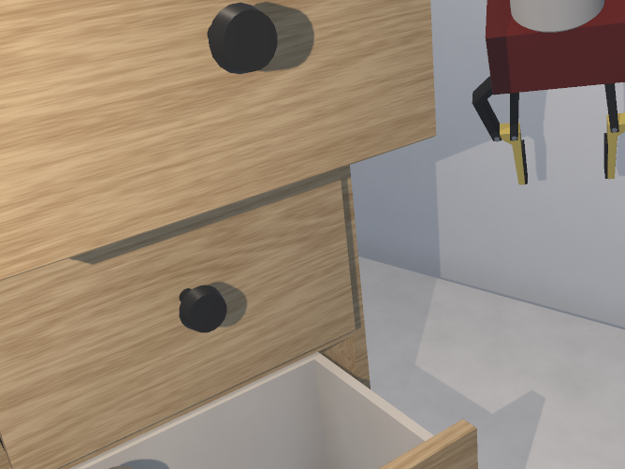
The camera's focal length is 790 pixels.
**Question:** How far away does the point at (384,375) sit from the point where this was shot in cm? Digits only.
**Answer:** 80.4

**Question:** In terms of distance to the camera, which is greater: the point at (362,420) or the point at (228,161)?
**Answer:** point at (362,420)

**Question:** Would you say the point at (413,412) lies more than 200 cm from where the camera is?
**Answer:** No

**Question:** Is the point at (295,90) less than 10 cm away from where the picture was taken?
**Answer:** No

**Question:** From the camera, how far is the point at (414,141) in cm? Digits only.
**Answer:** 40.9

